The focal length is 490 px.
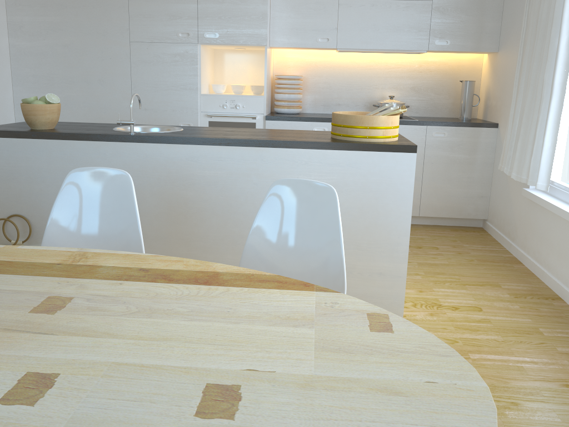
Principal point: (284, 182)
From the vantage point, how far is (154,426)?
755 millimetres

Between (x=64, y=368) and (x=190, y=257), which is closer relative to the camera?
(x=64, y=368)

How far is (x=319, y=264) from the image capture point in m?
1.76

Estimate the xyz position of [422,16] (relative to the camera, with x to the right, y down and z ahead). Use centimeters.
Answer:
(120, -144, 426)

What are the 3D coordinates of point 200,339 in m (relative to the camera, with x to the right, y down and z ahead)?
(-0.17, 0.32, 1.01)

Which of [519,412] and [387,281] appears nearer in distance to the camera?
[519,412]

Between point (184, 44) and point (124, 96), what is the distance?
71 centimetres

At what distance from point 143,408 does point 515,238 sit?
357 cm

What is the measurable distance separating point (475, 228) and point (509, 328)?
76.3 inches

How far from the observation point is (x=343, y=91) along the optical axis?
4.82 metres

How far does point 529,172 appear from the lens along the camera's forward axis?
3250 mm

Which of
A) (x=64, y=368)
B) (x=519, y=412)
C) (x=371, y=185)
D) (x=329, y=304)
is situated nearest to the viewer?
(x=64, y=368)

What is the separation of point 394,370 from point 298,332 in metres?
0.22

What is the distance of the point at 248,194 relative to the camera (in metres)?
2.62

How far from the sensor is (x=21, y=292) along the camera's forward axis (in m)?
1.21

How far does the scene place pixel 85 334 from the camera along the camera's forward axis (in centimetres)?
102

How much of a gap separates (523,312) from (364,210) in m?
1.13

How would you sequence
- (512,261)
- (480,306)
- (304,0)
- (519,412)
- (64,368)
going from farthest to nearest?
1. (304,0)
2. (512,261)
3. (480,306)
4. (519,412)
5. (64,368)

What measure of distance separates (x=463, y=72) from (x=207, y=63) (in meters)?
2.43

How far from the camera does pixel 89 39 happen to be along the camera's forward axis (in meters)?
4.31

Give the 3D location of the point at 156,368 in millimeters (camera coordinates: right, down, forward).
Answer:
(-235, 343, 907)

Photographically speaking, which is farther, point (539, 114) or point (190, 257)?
point (539, 114)

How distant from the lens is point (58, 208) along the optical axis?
6.28ft
